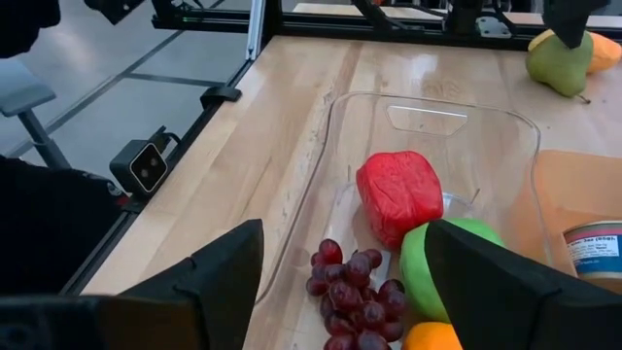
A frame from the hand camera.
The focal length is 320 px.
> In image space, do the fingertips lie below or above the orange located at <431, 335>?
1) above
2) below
1
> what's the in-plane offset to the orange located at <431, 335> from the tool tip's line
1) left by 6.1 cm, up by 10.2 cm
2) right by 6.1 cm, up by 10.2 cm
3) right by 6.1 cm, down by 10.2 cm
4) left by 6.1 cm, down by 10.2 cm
3
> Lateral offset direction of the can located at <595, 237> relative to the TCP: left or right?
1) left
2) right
2
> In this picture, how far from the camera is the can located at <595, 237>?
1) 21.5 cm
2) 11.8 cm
1
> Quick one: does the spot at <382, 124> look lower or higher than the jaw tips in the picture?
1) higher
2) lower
1
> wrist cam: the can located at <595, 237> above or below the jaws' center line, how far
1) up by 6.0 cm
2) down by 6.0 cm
2
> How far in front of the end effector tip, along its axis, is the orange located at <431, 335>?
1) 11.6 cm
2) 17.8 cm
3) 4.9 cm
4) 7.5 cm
3
